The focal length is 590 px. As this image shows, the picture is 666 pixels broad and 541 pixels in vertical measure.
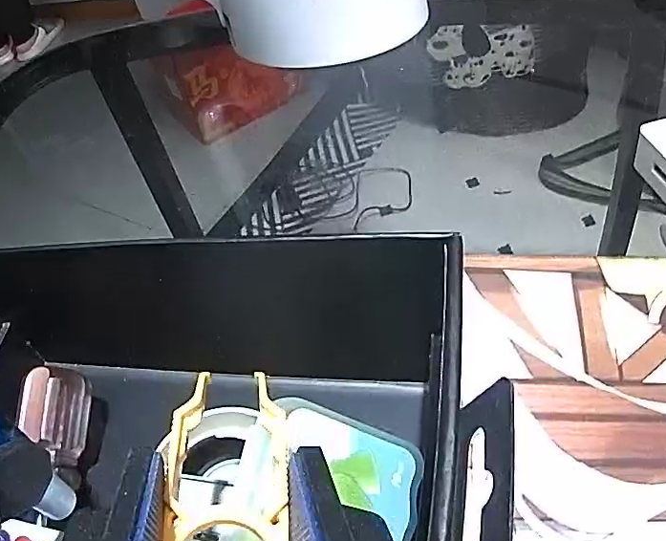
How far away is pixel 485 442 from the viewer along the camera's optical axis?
4.97 inches

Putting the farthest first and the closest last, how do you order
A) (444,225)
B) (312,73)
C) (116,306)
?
(312,73) → (444,225) → (116,306)

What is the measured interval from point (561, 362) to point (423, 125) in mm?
156

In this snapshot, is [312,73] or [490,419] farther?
[312,73]

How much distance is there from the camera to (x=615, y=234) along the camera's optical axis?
237 millimetres

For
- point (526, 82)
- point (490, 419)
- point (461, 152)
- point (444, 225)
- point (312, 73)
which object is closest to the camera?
point (490, 419)

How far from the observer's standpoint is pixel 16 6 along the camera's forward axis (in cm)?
154.8

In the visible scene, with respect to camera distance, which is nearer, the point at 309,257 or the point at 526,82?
the point at 309,257

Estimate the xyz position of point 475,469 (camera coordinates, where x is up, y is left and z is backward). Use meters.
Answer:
(-0.044, -0.034, -0.126)

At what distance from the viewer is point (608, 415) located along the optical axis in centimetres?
18.2

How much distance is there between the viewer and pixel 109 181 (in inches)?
12.73

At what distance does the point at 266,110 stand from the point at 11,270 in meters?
0.20

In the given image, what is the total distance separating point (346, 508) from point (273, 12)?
1.062ft

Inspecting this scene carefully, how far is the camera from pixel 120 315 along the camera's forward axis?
189mm

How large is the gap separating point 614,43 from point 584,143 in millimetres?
127

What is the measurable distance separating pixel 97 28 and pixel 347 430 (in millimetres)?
1850

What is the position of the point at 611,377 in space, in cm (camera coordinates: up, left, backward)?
(-3.5, -10.1, -19.1)

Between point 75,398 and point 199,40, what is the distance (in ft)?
1.09

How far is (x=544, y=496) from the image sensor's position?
16.8cm

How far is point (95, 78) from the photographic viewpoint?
425 millimetres

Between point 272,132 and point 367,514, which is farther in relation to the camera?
point 272,132

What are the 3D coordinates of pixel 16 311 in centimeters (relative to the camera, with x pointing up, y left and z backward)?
(-1.4, 11.8, -19.8)

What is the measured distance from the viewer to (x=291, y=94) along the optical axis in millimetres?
348
